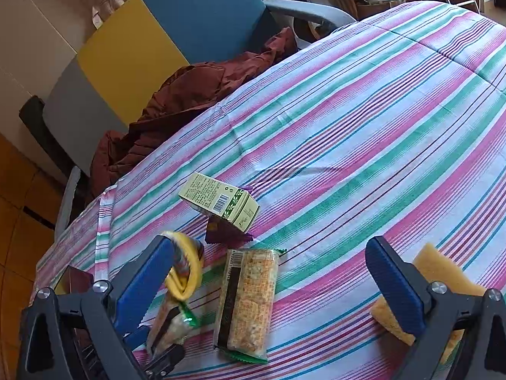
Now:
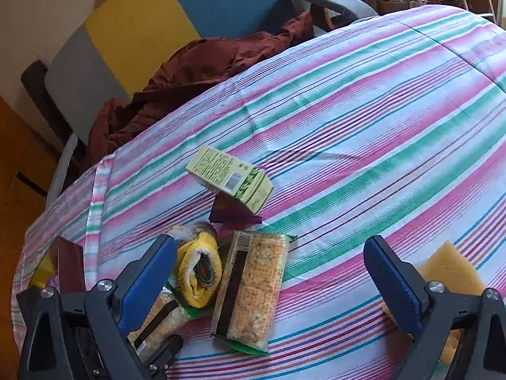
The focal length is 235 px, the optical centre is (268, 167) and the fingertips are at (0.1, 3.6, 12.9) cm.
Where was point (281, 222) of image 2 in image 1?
[272, 237]
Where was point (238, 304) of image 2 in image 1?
[235, 316]
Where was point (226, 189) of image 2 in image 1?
[214, 211]
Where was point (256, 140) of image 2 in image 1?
[244, 162]
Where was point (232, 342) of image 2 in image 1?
[233, 352]
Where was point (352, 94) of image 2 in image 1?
[333, 106]
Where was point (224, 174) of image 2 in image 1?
[212, 197]
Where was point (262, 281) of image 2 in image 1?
[255, 294]
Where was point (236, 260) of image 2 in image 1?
[231, 277]
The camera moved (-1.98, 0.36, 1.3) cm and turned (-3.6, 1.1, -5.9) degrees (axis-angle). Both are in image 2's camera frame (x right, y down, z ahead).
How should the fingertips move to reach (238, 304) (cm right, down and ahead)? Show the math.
In image 1: (235, 316)
Lens distortion: too large to triangulate
Depth by eye ≈ 16.4 cm
Right of the camera ≈ -2.4 cm
Down from the camera ≈ 10.9 cm
From the fingertips = (right, down, depth) - fingertips = (-2.4, 10.9, 16.4) - (0.1, 3.6, 12.9) = (-2.5, 7.3, 3.5) cm
Between the fingers? no
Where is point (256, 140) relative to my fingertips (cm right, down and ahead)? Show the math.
In image 1: (244, 162)
Lens distortion: small
Corrected for the turn = (244, 162) rotated by (3.6, -1.1, 5.9) degrees = (241, 144)
Shift in x = 241 - 256 = -15 px
Pixels from centre = 241 - 268 = -27 px
Depth = (focal length × move right - pixels from centre × move ahead) / shift = (235 × (-1.98) - (-27) × 1.3) / (-15) = (-465.3 - (-35.1)) / (-15) = -430.2 / (-15) = 28.7 cm
Right of the camera ≈ -1.6 cm
Down from the camera ≈ -3.4 cm
From the fingertips = (right, down, depth) - fingertips = (-1.6, -3.4, 28.7) - (0.1, 3.6, 12.9) = (-1.7, -7.0, 15.8) cm
Between the fingers? no
